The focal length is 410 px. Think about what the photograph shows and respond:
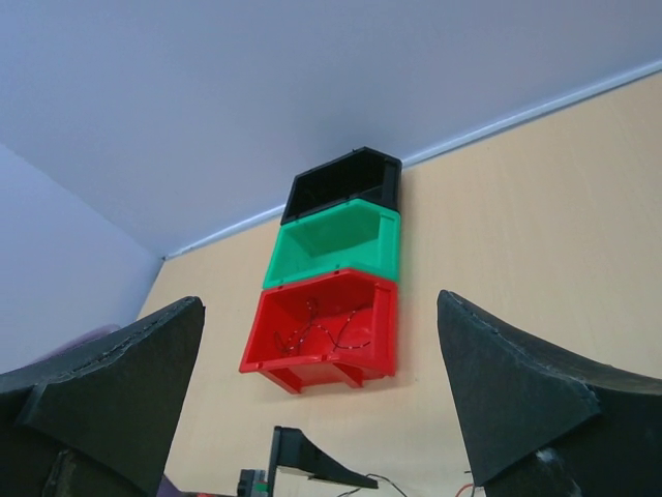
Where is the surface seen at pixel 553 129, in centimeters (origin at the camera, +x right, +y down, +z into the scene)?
(30.3, -16.7, 55.6)

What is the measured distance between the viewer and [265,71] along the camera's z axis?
61.5 centimetres

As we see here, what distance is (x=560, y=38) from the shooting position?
53.0cm

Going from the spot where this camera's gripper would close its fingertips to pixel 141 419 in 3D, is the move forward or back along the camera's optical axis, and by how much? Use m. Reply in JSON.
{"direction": "back", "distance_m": 0.048}

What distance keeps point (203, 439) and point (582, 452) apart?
58.9 cm

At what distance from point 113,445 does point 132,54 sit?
0.676 m

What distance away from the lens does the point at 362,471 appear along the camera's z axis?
0.415 metres

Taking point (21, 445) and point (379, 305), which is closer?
point (21, 445)

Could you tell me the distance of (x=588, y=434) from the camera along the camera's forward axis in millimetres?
62

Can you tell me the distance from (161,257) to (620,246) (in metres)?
0.948

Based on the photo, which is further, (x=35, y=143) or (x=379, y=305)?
(x=35, y=143)

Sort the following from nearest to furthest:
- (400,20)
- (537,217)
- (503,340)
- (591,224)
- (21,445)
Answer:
(21,445)
(503,340)
(591,224)
(537,217)
(400,20)

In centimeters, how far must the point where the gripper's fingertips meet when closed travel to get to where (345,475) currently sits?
20.4

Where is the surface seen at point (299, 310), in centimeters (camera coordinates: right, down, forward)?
(-4.6, 8.0, 56.1)

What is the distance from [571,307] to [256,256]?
53.3 cm

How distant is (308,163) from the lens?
74.3cm

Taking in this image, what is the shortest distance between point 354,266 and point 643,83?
444 mm

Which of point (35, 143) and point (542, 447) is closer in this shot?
point (542, 447)

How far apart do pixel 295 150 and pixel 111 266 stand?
52.2 cm

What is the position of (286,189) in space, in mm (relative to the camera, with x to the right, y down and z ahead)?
(-92, -120, 803)

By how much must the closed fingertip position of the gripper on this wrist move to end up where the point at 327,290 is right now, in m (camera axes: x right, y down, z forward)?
(-0.002, 0.030, 0.371)

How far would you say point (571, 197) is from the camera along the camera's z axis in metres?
0.477

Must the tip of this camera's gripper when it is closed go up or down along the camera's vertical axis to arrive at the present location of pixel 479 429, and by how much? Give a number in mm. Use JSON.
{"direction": "down", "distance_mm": 28}

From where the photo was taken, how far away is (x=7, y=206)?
0.773 meters

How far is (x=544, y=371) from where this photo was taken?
0.254 ft

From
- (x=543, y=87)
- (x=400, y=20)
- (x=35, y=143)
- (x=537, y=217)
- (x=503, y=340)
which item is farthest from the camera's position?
(x=35, y=143)

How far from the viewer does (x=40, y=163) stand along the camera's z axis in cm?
81.7
